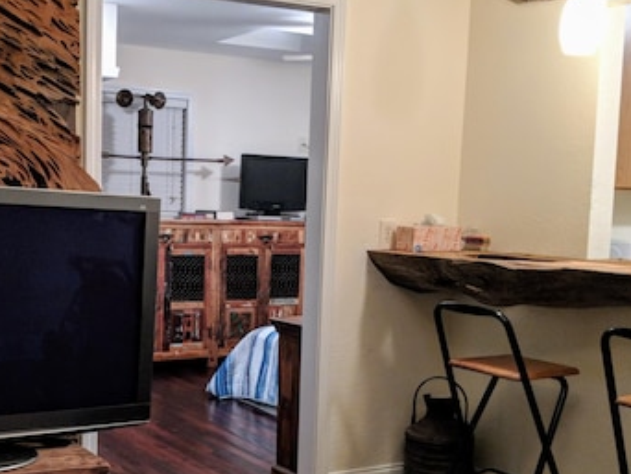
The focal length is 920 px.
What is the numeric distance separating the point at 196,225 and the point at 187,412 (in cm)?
172

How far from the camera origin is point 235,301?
686 centimetres

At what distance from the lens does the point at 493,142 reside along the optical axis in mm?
3767

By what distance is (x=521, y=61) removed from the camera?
12.0ft

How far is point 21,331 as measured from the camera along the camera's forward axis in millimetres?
2449

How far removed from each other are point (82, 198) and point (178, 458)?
2140mm

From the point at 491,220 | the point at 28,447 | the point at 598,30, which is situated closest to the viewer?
the point at 28,447

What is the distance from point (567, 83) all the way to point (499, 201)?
52cm

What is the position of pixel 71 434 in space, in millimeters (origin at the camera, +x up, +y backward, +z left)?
(-577, -2620, 716)

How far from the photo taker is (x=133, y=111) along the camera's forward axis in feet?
23.5

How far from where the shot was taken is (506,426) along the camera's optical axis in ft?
12.0

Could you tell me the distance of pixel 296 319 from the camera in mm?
4162

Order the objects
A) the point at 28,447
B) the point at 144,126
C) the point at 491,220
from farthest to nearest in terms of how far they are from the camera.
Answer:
1. the point at 144,126
2. the point at 491,220
3. the point at 28,447

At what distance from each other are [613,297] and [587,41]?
2.66 ft

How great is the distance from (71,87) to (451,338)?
188 centimetres

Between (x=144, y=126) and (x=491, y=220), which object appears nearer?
(x=491, y=220)

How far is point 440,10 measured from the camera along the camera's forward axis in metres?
3.81

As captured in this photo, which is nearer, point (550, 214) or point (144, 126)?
point (550, 214)

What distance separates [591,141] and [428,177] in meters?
0.67

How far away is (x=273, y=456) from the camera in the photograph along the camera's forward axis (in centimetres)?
444

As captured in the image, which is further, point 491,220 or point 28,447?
point 491,220

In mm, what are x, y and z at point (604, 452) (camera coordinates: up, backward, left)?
(-765, -3298, -1017)

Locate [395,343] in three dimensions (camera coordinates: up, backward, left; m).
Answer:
(-0.44, -3.76, -0.32)
